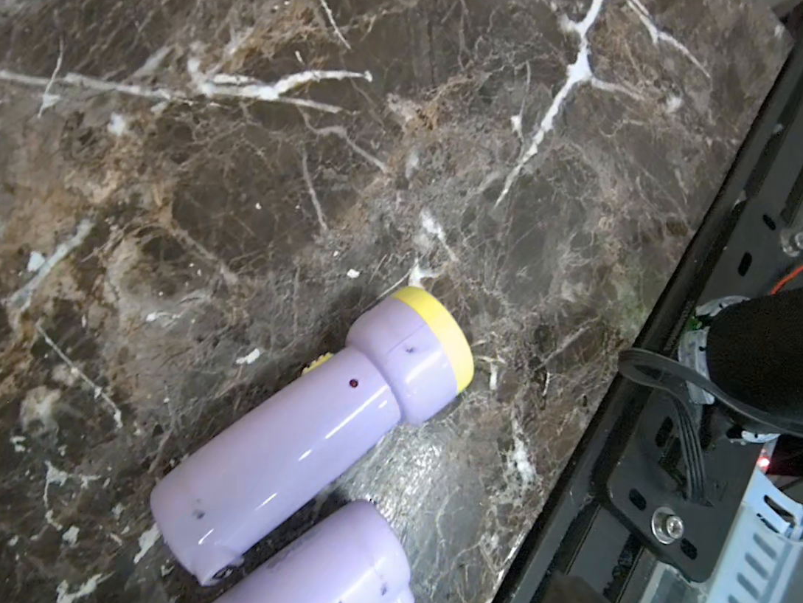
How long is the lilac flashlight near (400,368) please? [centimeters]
11.9 cm.
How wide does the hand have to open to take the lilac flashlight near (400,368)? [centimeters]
3.5 cm.
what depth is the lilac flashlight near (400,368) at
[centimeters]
17.6 cm.
